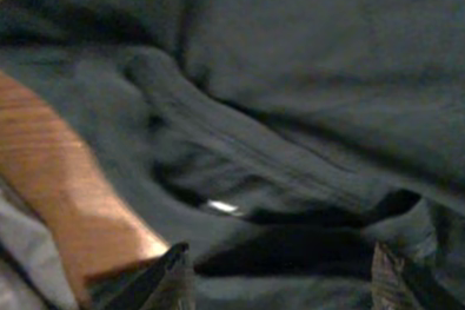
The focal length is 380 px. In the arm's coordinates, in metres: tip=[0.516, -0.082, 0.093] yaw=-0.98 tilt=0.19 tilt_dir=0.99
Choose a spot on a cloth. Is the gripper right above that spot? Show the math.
Cloth: pixel (346, 83)
Going straight down, the gripper lands at: (298, 144)
Error right in the image ≈ 0.021 m
Error up in the image ≈ 0.029 m
Image right, in the arm's axes = (cos(yaw), sin(yaw)) = (cos(-0.98), sin(-0.98)) = (0.557, -0.830)
Image up, in the arm's axes = (-sin(yaw), cos(yaw)) = (0.830, 0.557)
Move = error right * image right + error up * image up = 0.021 * (0.557, -0.830) + 0.029 * (0.830, 0.557) = (0.036, -0.001) m
Target = tip + move = (0.516, -0.082) + (0.036, -0.001) = (0.552, -0.083) m
Distance to move = sqrt(0.036^2 + (-0.001)^2) = 0.036 m
Lined up (within 0.02 m)? 0.036 >= 0.02, so no
